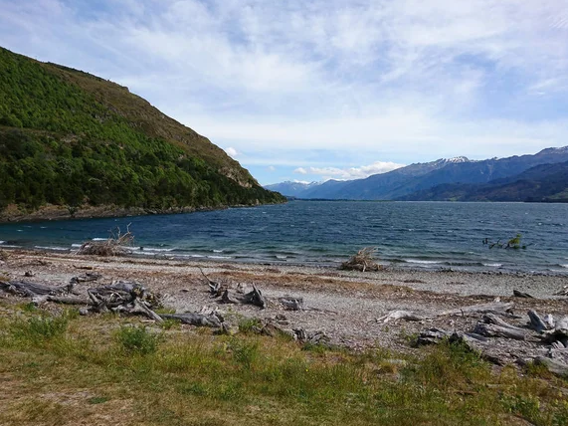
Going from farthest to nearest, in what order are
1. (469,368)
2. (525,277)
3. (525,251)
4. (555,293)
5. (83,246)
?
(525,251), (83,246), (525,277), (555,293), (469,368)

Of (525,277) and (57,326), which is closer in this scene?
(57,326)

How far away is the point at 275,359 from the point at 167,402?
13.4 ft

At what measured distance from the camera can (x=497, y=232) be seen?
79480mm

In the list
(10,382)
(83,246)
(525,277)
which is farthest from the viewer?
(83,246)

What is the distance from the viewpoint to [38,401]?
6.86 metres

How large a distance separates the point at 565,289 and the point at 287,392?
28910 mm

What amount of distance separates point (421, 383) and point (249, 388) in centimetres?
475

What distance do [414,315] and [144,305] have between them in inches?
513

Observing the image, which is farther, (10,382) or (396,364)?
(396,364)

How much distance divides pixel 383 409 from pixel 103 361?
696 centimetres

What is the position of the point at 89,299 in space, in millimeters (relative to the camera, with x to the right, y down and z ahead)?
(-9573, 4240, 18293)

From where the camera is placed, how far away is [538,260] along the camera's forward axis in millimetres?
47318

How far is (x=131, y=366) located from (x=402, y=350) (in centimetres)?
912

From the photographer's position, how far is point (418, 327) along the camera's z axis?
17009mm

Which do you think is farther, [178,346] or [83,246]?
[83,246]

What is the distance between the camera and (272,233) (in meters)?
72.8

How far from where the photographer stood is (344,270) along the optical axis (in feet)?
128

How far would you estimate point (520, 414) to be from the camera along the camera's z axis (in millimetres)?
8112

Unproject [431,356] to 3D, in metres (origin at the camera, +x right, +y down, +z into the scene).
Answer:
(4.50, 4.41, 11.44)

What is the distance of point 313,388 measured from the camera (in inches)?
349

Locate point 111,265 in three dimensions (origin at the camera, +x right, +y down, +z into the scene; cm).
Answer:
(-1644, 502, 3562)

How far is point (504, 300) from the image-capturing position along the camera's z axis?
24604 millimetres
